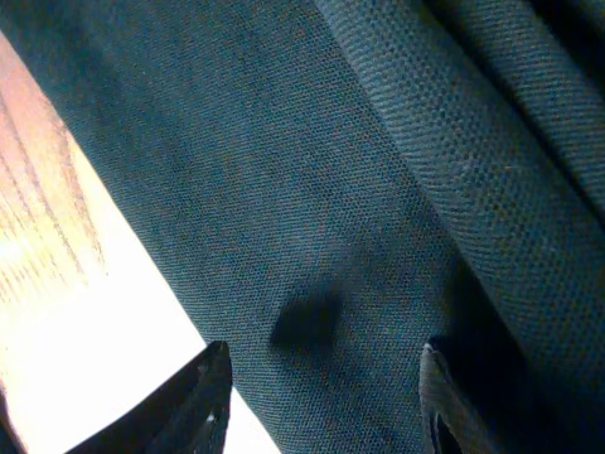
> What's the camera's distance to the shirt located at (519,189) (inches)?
Roughly 2.7 inches from the viewpoint.
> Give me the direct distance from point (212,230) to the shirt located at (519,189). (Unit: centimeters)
I'd say 7.8 centimeters.
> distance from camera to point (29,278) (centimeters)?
Close to 18.3 centimeters.
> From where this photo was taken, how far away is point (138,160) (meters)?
Around 0.124 meters.
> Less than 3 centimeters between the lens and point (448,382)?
no
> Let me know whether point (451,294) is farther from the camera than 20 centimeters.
no
